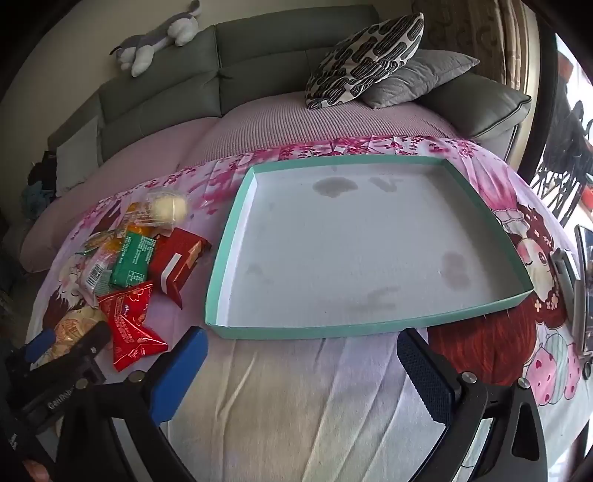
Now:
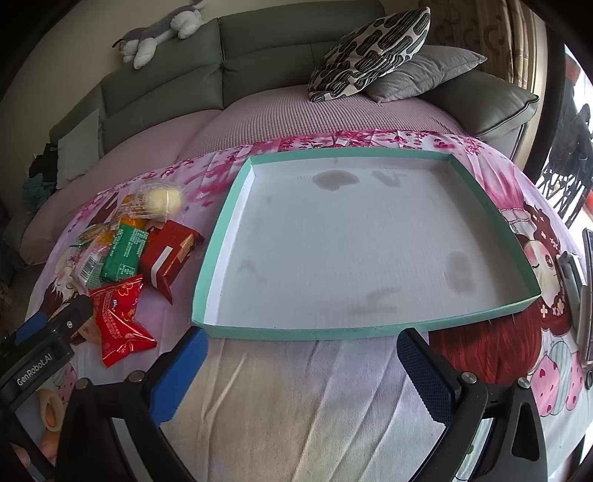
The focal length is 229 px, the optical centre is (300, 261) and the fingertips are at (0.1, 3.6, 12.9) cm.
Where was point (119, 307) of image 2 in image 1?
[131, 312]
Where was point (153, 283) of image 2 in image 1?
[163, 289]
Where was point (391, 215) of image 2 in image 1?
[389, 219]
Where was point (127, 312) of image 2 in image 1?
[138, 317]
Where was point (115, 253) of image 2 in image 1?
[124, 260]
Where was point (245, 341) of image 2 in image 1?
[255, 341]
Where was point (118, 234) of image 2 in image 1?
[126, 242]
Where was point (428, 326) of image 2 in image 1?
[426, 322]
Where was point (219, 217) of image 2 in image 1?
[226, 225]
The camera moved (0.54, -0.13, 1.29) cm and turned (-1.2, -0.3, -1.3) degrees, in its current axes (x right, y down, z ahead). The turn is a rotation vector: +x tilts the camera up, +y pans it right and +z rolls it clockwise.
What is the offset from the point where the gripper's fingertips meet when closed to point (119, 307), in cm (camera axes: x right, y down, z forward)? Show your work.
In image 1: (131, 312)
Lens distortion: too large to triangulate
Estimated depth ≈ 15.7 cm
Right of the camera ≈ -16.5 cm
Down from the camera ≈ 4.1 cm
Offset = (right, down, depth) − fingertips = (-16.5, 4.1, 15.7) − (0.1, 3.6, 12.9) = (-16.6, 0.5, 2.8) cm
Between the fingers? no
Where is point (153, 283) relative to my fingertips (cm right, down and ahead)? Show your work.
In image 1: (163, 289)
Lens distortion: too large to triangulate
Estimated depth ≈ 19.5 cm
Right of the camera ≈ -14.8 cm
Down from the camera ≈ 2.2 cm
Offset = (right, down, depth) − fingertips = (-14.8, 2.2, 19.5) − (0.1, 3.6, 12.9) = (-14.9, -1.4, 6.6) cm
Between the fingers? no
